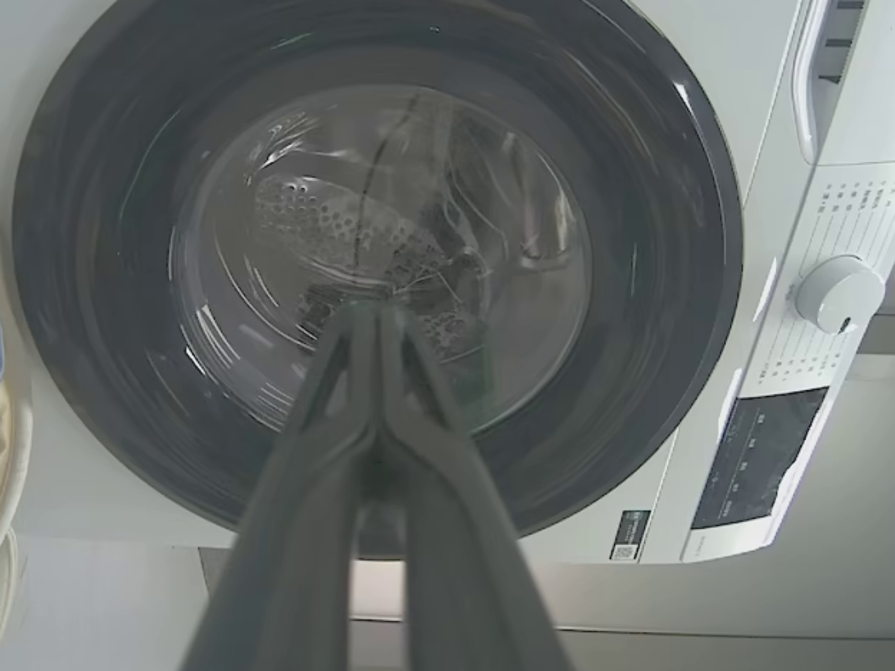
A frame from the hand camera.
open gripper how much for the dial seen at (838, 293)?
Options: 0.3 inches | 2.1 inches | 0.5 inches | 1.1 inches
2.1 inches
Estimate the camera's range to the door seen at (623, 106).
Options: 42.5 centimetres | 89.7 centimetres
42.5 centimetres
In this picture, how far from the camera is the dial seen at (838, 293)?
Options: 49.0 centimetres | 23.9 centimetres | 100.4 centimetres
49.0 centimetres
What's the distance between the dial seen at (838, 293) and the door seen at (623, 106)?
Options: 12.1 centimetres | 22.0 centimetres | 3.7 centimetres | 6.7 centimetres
22.0 centimetres
